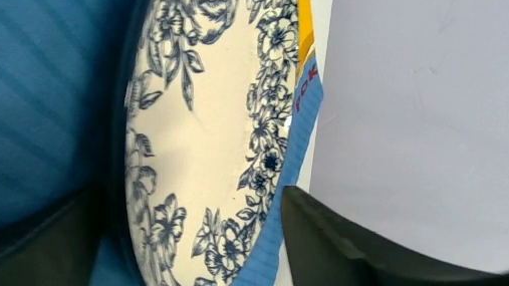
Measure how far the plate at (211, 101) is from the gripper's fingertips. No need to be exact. 8 centimetres
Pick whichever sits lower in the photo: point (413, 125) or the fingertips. the fingertips
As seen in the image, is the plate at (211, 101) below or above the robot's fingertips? above
